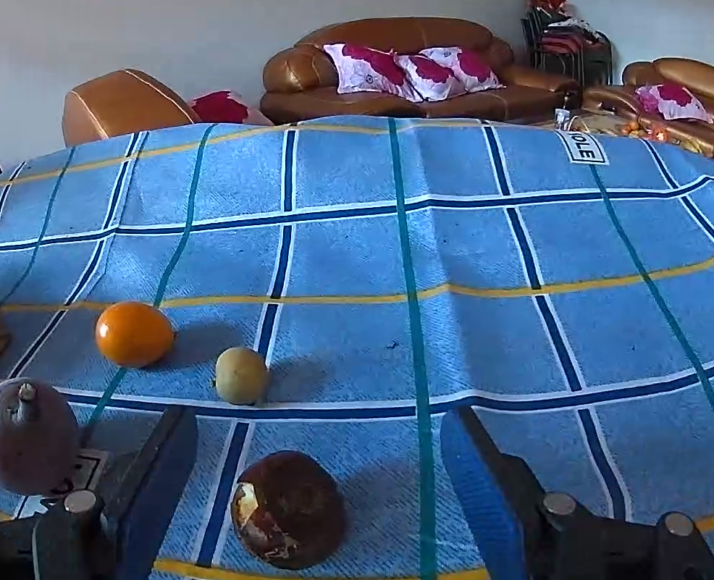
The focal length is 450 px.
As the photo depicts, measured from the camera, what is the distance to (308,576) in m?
0.127

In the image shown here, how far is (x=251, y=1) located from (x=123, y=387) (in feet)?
8.834

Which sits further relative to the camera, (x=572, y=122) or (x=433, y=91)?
(x=433, y=91)

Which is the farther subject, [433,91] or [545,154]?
[433,91]

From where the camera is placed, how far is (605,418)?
17.2cm

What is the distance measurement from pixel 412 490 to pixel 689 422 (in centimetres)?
13.8

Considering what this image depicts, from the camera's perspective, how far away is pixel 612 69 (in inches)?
122.73

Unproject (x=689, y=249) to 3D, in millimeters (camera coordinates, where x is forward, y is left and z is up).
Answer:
(242, -229, 28)

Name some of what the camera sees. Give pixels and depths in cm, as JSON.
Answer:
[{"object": "yellow fruit", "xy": [241, 374], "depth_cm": 18.6}, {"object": "dark brown fruit", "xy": [288, 510], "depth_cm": 12.5}, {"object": "blue checked cloth", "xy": [529, 291], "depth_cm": 24.5}]

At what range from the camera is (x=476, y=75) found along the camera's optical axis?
2.528m

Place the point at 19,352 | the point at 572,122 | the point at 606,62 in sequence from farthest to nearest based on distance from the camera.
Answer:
the point at 606,62
the point at 572,122
the point at 19,352

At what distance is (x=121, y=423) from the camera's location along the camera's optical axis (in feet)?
0.594

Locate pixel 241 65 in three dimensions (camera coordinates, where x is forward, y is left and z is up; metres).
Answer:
(2.346, 0.662, 1.344)

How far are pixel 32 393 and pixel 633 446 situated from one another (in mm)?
244

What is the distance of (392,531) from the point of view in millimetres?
141

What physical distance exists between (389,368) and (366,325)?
3.3 centimetres

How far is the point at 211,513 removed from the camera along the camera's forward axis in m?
0.147

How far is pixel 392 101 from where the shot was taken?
2.082 m
